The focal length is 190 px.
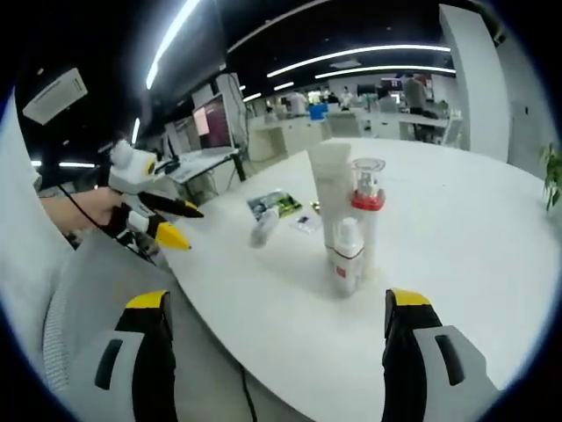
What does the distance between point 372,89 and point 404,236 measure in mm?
5140

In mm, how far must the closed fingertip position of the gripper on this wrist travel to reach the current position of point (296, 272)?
169

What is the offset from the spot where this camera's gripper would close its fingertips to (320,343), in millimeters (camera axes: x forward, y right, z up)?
(52, 39, -103)

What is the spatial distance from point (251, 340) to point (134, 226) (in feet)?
0.713

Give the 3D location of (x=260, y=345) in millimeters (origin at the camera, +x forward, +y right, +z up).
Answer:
(192, -22, -171)

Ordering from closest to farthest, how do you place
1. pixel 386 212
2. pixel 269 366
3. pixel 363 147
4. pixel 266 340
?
pixel 269 366 < pixel 266 340 < pixel 386 212 < pixel 363 147

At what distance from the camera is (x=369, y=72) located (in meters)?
3.410

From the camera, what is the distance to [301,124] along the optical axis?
265.4 centimetres

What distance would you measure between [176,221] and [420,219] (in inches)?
27.71

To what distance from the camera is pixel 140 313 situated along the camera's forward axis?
66 millimetres

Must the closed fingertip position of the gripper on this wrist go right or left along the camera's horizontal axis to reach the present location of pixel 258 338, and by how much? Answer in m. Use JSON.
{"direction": "left", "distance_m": 0.037}

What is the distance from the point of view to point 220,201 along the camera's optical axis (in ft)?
2.079

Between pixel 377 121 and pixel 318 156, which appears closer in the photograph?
pixel 318 156

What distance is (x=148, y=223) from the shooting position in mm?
203

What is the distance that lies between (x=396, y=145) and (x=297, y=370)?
101.1 cm

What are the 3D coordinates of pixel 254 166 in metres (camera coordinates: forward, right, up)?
(3.501, -0.458, 0.871)

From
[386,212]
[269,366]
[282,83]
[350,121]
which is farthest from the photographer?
[282,83]

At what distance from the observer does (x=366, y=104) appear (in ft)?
12.969

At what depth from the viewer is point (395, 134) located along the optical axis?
1799 mm

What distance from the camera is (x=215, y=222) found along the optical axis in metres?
0.505

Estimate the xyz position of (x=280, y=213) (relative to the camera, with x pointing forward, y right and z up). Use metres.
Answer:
(0.463, 0.006, -0.003)

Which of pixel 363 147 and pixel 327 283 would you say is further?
pixel 363 147

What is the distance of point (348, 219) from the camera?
0.185 metres

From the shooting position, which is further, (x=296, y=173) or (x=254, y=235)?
(x=296, y=173)

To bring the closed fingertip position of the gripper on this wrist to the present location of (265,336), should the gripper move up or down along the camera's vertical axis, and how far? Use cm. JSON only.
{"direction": "down", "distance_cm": 10.7}

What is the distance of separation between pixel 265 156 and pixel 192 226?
3279mm

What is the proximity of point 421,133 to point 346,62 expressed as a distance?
3.474 metres
